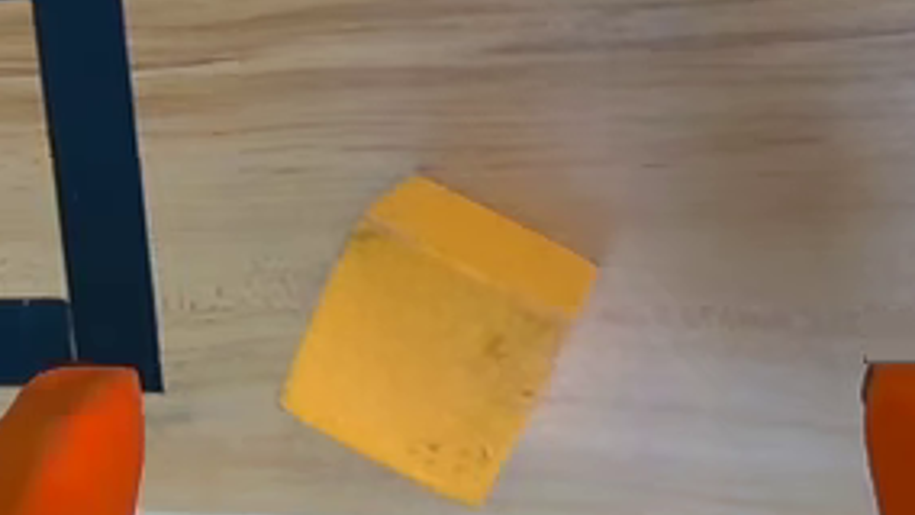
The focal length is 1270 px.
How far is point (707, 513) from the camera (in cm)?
25.1
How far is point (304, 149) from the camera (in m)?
0.249
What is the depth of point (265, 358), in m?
0.263
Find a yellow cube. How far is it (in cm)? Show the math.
Pixel: (449, 304)
Edge pixels: (330, 284), (541, 389)
Size in pixels = √((541 - 330)² + (389 - 284)²) = 236 px
True size ≈ 3.9 cm
Distance from the camera = focal length · true size / size in pixels = 1270 · 3.9 / 236 = 21.0 cm
